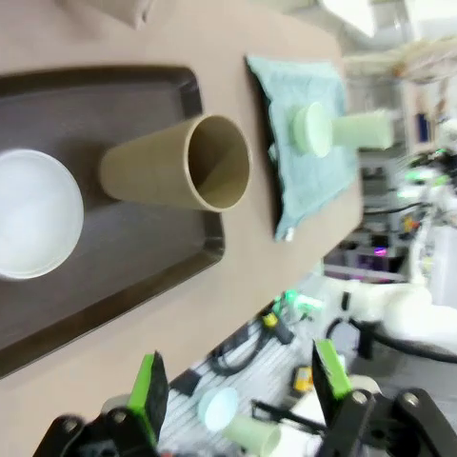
From the lens, the tan tumbler is about 29.0 cm away.
From the image, the width of the tan tumbler is estimated at 8.1 cm.
